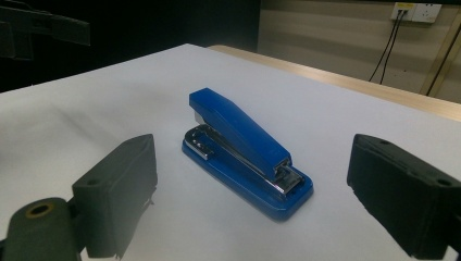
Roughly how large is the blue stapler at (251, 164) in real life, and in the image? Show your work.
Physical span ≈ 12.8 cm
Endpoints: (195, 116), (299, 205)
Apparent span = √((299 - 195)² + (205 - 116)²) = 137 px
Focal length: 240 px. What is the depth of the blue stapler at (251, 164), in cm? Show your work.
Distance from the camera = focal length · physical span / apparent span = 240 · 12.8 / 137 = 22.4 cm
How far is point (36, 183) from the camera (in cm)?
21.9
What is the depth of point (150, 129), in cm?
28.5
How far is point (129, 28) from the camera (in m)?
0.812
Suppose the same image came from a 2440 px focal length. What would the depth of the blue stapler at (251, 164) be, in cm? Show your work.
Distance from the camera = focal length · physical span / apparent span = 2440 · 12.8 / 137 = 228.0 cm
